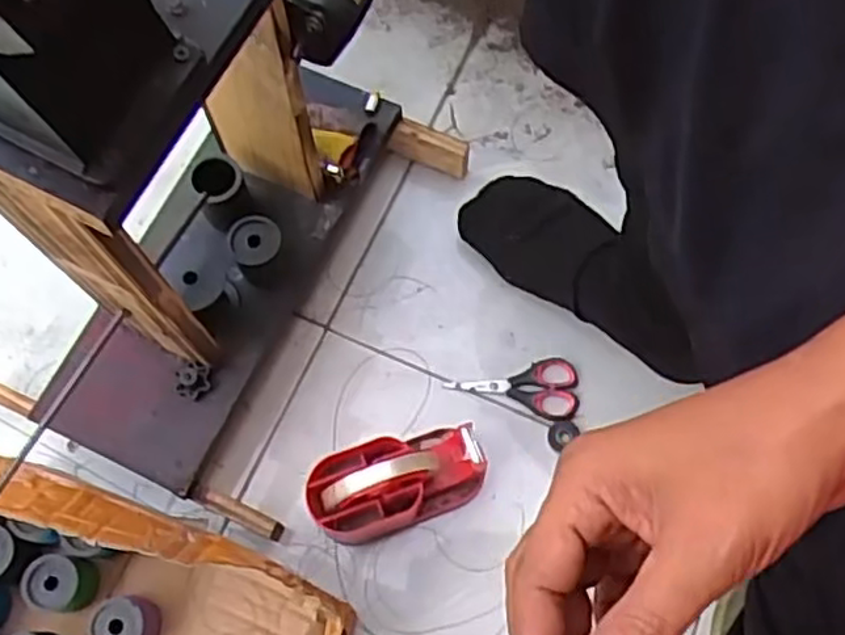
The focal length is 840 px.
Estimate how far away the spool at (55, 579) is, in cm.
68.1
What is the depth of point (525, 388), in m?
0.767
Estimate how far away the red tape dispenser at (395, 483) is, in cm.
69.5
